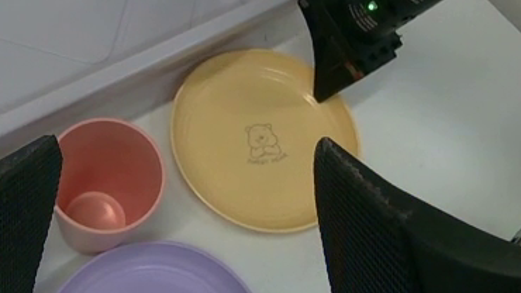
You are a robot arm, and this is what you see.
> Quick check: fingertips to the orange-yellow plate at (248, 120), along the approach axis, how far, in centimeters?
26.2 centimeters
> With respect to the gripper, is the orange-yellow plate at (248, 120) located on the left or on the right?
right
